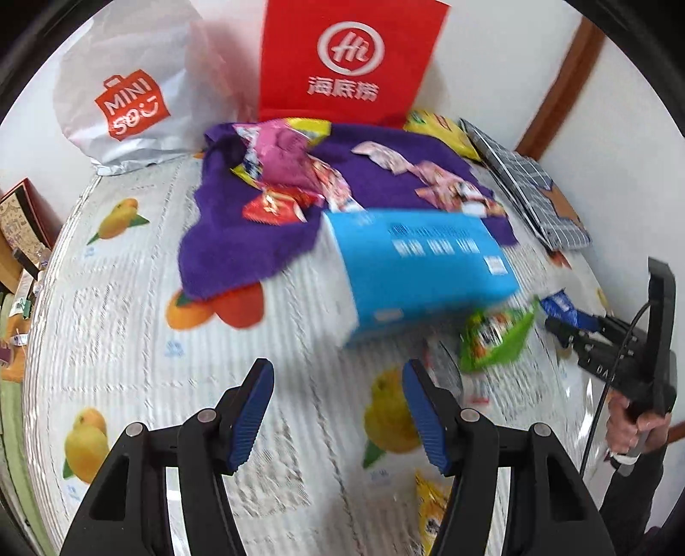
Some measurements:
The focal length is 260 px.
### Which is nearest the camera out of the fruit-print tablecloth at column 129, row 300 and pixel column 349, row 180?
The fruit-print tablecloth at column 129, row 300.

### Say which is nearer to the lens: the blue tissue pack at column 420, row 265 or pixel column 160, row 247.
The blue tissue pack at column 420, row 265.

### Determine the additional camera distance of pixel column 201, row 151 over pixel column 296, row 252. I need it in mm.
About 74 mm.

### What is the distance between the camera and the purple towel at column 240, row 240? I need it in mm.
About 181 mm.

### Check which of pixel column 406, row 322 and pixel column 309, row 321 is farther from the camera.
Pixel column 309, row 321.

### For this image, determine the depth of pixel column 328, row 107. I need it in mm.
About 300 mm.

